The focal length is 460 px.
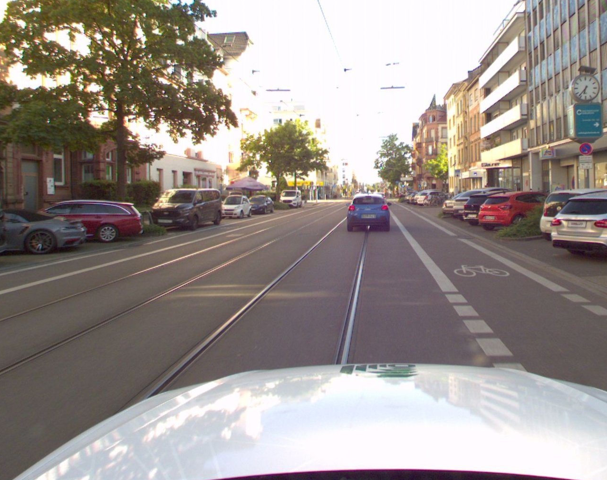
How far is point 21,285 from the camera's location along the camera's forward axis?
9.40 meters

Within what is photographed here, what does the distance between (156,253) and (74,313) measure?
7014mm

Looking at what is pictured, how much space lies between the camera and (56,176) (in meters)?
28.4

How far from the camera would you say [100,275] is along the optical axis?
33.3 feet

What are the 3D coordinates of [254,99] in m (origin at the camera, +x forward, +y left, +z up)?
(66.83, 6.82, 20.16)

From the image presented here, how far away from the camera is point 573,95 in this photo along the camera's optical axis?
46.9ft

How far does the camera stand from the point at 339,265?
9746mm

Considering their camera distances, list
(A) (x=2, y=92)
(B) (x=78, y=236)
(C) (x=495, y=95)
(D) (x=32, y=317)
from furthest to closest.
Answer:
(C) (x=495, y=95) → (A) (x=2, y=92) → (B) (x=78, y=236) → (D) (x=32, y=317)

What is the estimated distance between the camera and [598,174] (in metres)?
24.7

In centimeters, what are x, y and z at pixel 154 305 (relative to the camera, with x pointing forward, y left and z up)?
(697, 201, -87)

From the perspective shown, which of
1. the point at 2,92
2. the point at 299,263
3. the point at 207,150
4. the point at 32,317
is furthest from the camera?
the point at 207,150

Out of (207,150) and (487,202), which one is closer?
(487,202)

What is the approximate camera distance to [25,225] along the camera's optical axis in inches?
576

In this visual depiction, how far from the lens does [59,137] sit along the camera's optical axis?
15.5m

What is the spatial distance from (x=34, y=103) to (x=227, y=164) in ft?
130

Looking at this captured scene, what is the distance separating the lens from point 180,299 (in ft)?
24.1

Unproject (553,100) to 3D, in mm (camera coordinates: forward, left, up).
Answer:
(28619, -17130, 9322)

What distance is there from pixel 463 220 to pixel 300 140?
2635cm

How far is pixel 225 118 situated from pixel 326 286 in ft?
48.3

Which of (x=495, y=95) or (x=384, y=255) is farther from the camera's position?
(x=495, y=95)

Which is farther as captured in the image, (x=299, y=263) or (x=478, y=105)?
(x=478, y=105)

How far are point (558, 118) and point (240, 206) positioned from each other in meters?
22.0

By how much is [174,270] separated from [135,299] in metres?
2.81
